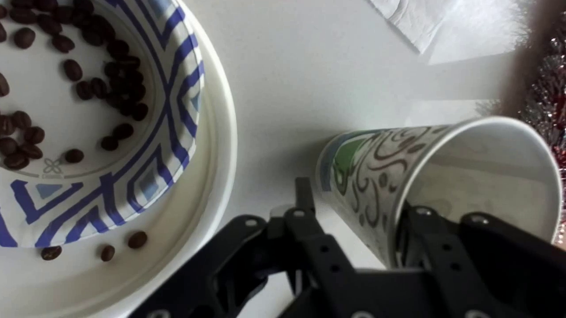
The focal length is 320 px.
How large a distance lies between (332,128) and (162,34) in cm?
12.5

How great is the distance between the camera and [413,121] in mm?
256

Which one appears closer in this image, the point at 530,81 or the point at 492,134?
the point at 492,134

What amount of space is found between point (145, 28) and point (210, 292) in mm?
143

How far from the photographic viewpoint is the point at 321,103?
22.7cm

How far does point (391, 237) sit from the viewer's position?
0.441ft

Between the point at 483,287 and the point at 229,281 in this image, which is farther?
the point at 229,281

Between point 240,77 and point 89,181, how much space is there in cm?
10.6

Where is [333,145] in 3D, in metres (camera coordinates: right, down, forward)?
(0.032, -0.011, 0.218)

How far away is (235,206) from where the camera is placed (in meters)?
0.220

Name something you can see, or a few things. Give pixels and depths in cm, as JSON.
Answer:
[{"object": "patterned paper bowl", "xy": [177, 88], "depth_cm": 16.4}]

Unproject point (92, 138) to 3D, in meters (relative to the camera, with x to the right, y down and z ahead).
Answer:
(-0.110, -0.013, 0.185)

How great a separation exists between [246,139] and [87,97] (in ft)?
0.307

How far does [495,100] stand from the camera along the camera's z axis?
279mm

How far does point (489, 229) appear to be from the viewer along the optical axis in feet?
0.373

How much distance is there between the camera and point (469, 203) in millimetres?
176

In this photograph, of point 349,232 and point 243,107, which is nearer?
point 243,107

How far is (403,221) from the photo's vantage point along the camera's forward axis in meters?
0.133
